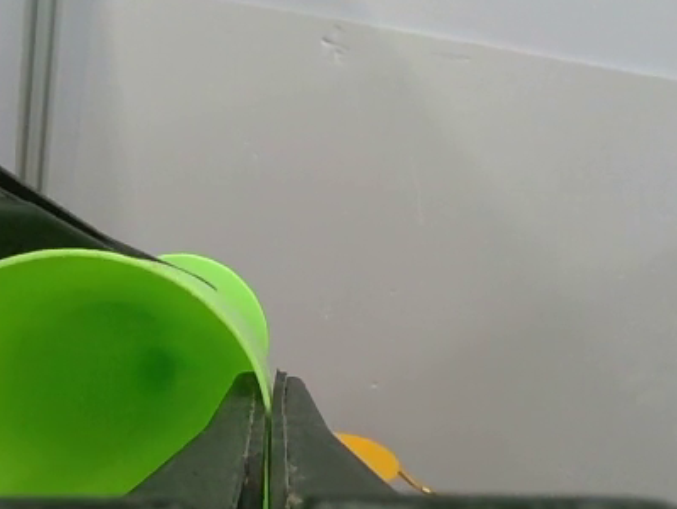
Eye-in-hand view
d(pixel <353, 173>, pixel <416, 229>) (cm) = 8.5
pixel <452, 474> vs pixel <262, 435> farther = pixel <452, 474>
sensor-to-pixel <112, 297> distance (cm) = 15.6
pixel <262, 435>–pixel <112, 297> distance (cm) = 6.9
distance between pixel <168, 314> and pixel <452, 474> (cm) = 58.4
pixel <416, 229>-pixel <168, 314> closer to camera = pixel <168, 314>
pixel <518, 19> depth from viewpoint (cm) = 61.8
